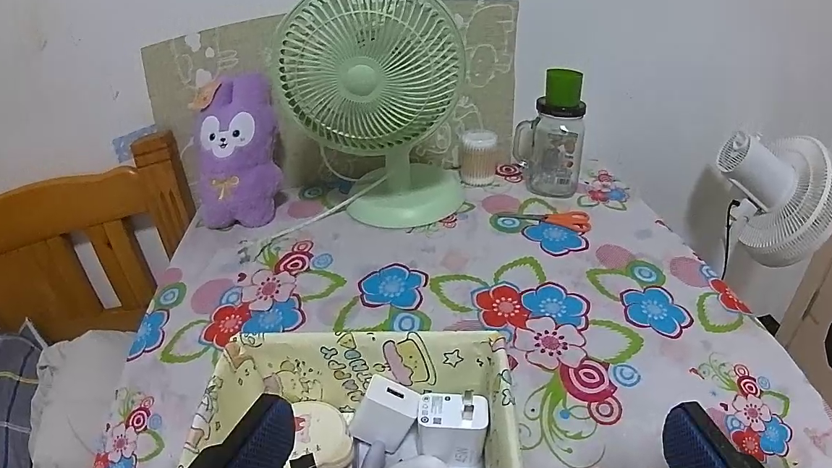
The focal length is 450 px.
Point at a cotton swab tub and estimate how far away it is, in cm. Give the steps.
Pixel: (479, 157)
Opposite edges: (479, 131), (479, 186)
Size in pixels = 186 - 131 = 55 px
Actual size: about 8.7 cm
Depth = focal length * actual size / size in pixels = 450 * 8.7 / 55 = 71.2 cm
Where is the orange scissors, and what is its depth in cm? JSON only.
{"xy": [566, 220], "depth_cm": 61.2}
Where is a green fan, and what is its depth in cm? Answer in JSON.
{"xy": [370, 92], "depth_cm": 43.7}
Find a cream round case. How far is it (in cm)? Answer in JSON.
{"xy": [320, 435], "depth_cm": 28.5}
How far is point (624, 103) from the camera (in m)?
0.756
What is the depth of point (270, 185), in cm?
58.5
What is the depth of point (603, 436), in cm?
33.9
